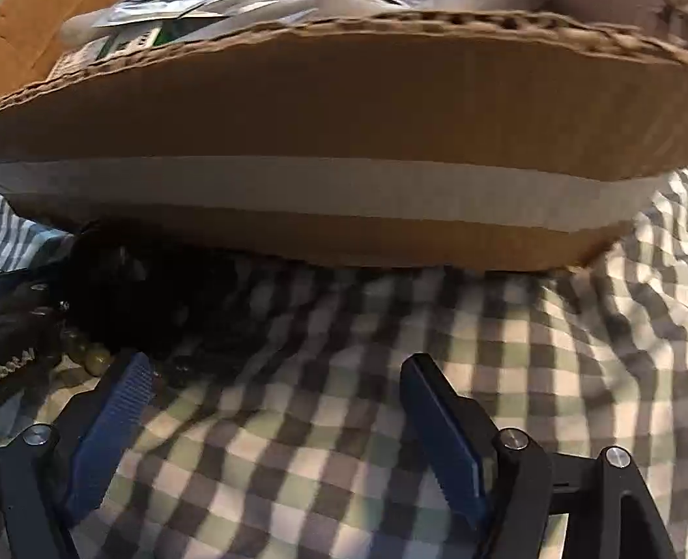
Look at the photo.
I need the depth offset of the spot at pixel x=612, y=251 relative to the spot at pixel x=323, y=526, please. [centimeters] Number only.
4.8
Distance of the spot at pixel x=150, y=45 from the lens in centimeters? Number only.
12.9
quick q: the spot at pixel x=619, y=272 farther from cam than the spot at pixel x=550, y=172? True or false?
true
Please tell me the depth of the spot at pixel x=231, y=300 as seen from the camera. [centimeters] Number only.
15.6
